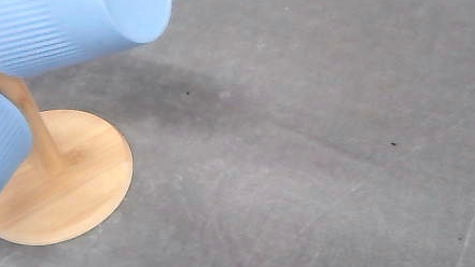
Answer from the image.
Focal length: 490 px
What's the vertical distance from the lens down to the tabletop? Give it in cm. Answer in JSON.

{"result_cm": 40.2}

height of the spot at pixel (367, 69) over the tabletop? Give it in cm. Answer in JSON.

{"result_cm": 0.0}

